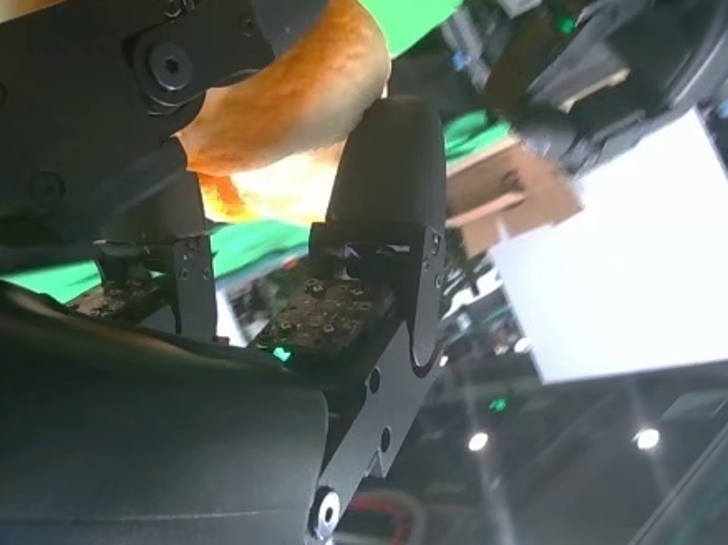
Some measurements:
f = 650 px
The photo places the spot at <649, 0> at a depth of 0.24 metres.
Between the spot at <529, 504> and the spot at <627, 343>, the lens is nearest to the spot at <627, 343>.
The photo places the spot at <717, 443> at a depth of 4.00 metres.
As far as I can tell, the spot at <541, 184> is 2.49 metres from the camera.
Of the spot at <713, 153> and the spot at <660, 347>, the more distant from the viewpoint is the spot at <660, 347>.
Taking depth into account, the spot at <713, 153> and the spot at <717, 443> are 2.45 metres apart.
